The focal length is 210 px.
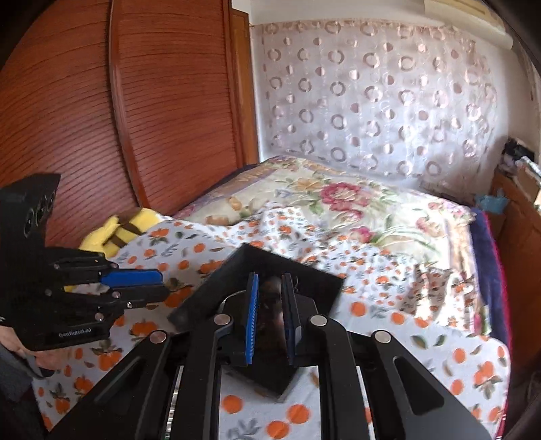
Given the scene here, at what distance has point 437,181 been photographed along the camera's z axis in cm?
139.4

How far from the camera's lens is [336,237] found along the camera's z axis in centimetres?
70.1

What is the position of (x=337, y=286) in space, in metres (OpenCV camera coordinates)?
(0.066, 0.056, 0.191)

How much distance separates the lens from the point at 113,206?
717 mm

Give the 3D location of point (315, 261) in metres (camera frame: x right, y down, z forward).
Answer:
(0.146, 0.106, 0.651)

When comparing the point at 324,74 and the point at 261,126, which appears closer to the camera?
the point at 324,74

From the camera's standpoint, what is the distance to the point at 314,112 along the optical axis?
1.736 metres

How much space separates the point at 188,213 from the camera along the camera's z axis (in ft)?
2.733

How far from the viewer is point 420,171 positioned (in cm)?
146.3

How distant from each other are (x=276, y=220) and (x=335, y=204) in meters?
0.349

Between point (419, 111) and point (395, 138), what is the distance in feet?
1.173

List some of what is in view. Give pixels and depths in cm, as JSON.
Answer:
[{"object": "wooden wardrobe", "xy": [118, 118], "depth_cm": 58.2}]

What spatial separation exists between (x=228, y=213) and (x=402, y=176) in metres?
1.633

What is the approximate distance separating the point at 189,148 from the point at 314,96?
1357 millimetres

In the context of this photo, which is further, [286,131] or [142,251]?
[286,131]

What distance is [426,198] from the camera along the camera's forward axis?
90.9 cm

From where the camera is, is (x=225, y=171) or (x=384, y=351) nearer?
(x=384, y=351)

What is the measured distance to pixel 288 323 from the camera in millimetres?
79
